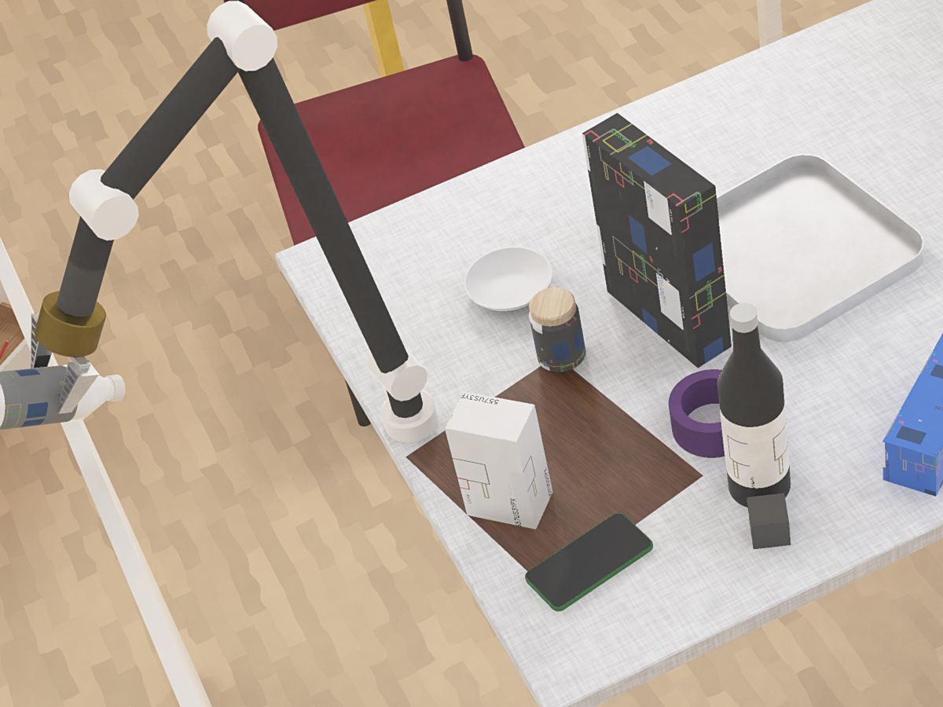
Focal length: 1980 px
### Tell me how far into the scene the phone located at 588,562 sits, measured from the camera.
238cm

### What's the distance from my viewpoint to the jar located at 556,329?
256cm

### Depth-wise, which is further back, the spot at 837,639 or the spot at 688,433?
the spot at 837,639

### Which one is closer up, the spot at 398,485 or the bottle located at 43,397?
the bottle located at 43,397

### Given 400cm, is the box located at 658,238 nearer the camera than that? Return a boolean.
true

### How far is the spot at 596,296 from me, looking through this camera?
271cm

